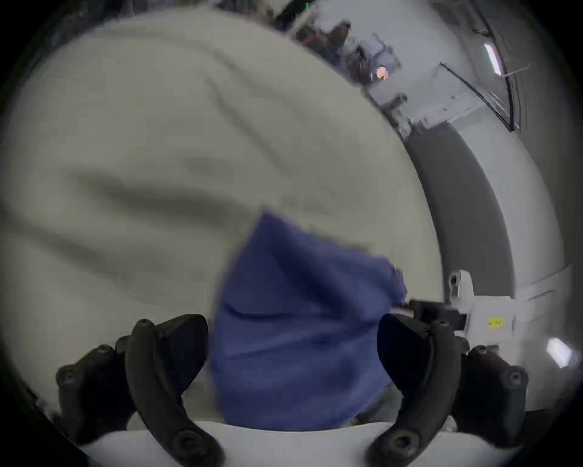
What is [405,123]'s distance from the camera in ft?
14.745

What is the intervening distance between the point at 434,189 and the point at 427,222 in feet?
1.330

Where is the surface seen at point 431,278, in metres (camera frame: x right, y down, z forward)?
(0.579, 0.183, 0.553)

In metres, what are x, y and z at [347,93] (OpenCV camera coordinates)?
(0.247, -0.628, 0.579)

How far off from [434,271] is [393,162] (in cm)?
52.5

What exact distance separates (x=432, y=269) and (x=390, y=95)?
788.5 cm

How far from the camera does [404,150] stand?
104.5cm

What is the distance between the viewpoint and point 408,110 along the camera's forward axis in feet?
16.593

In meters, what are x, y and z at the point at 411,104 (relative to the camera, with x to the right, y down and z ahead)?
(5.047, -5.469, 4.734)

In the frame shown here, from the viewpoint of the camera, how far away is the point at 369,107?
777 mm

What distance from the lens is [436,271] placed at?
2.100 feet

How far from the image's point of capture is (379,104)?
5322 mm

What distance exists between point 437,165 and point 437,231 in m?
0.514

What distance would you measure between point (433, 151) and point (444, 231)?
2.152 feet

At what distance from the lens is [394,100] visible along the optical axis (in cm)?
324.2

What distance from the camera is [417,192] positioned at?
2.460 feet

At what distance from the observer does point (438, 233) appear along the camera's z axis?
823 millimetres
